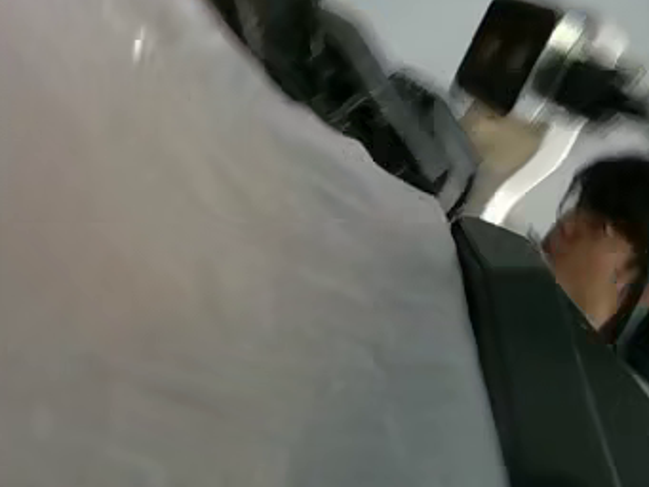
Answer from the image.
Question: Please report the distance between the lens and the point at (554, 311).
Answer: It's 0.068 m away.

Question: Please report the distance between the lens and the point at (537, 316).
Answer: It's 0.067 m away.

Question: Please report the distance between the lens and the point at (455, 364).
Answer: It's 0.067 m away.

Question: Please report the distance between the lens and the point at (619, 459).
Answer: It's 0.061 m away.

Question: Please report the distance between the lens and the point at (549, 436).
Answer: It's 0.060 m away.

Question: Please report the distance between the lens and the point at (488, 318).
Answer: It's 0.067 m away.

